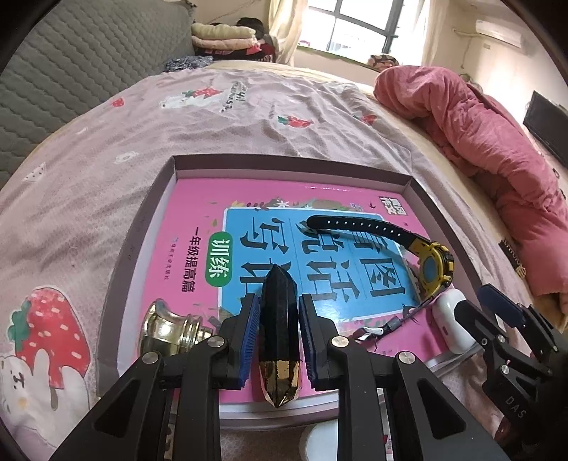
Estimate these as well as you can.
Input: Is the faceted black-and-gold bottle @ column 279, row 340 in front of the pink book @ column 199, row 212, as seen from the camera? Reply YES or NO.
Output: YES.
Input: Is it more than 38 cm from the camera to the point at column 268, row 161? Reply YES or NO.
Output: NO.
